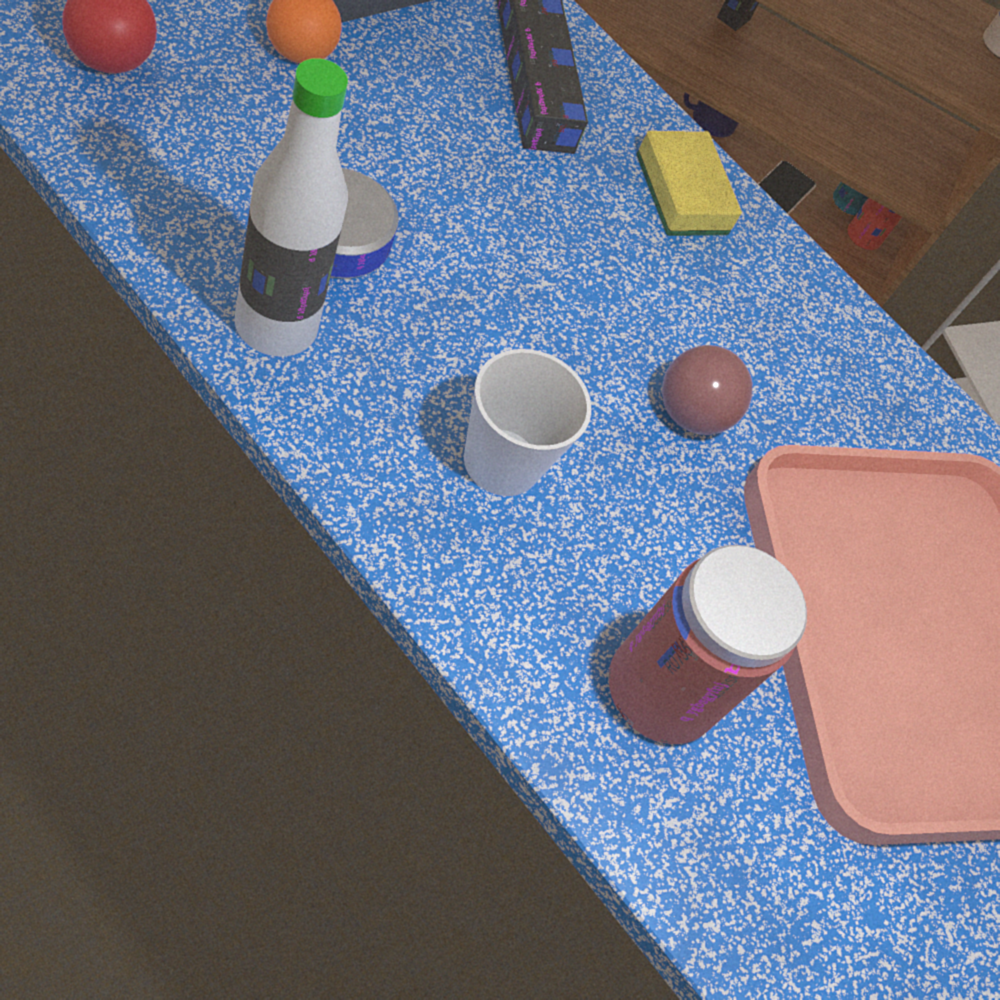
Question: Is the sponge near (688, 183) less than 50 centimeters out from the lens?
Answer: no

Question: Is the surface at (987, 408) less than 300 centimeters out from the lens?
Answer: yes

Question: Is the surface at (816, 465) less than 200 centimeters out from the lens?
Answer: yes

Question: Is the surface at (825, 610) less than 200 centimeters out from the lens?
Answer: yes

